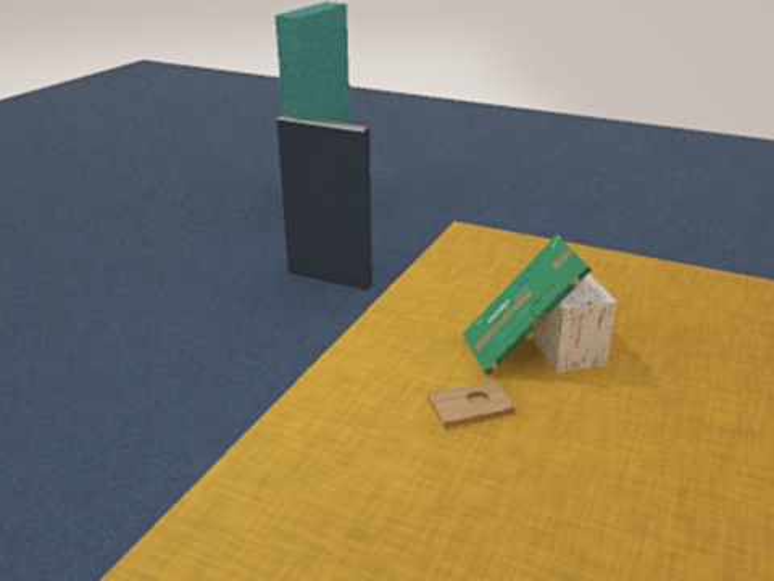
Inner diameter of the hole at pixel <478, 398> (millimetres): 25
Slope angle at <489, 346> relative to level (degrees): 47
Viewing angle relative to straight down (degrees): 61
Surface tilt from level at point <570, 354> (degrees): 90
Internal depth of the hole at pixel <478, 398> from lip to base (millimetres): 6
